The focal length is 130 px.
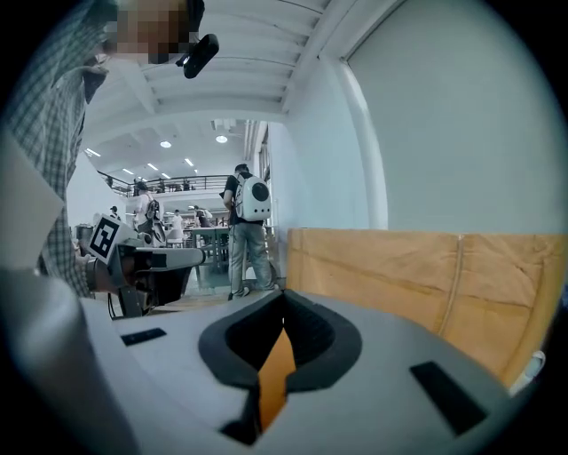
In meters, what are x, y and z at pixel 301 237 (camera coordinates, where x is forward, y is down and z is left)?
(1.370, 0.124, -0.187)

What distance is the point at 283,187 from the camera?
2.08 metres

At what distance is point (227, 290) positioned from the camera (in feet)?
5.09

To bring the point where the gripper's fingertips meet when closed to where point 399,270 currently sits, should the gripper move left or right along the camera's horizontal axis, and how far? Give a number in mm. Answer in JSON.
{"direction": "right", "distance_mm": 504}

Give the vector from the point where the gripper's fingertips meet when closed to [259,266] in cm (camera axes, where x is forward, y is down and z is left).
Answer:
(136.0, 40.4, 25.8)

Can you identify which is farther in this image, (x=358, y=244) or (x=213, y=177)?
(x=213, y=177)

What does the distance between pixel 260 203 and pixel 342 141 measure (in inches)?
32.99

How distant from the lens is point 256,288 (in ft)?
5.30

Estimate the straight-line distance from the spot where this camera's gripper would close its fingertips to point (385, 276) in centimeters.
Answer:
65.9

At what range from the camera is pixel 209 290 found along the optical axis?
148.6 cm

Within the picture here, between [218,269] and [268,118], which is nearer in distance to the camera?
[268,118]

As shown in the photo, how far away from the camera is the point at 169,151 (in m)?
4.44

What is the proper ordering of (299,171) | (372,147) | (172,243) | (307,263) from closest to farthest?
(372,147)
(307,263)
(299,171)
(172,243)

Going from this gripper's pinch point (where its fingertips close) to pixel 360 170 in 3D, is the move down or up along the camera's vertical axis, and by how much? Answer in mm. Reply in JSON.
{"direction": "up", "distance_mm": 374}

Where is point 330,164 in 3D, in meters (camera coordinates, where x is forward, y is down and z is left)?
(0.939, -0.462, -0.361)

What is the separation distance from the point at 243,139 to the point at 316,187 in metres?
5.97

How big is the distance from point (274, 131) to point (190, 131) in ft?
14.59

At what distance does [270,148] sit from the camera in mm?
2846

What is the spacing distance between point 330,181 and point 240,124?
5.69 metres

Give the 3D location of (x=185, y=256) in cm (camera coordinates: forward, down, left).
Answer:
(16.9, 4.5, 14.2)

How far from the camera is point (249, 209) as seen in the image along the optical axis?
120.0cm

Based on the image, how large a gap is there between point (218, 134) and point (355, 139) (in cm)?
622.1

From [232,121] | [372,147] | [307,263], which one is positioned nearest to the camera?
[372,147]

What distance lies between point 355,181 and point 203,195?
6.64m

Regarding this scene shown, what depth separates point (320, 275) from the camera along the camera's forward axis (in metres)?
1.04

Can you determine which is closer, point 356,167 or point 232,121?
point 356,167

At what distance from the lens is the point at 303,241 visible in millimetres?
1323
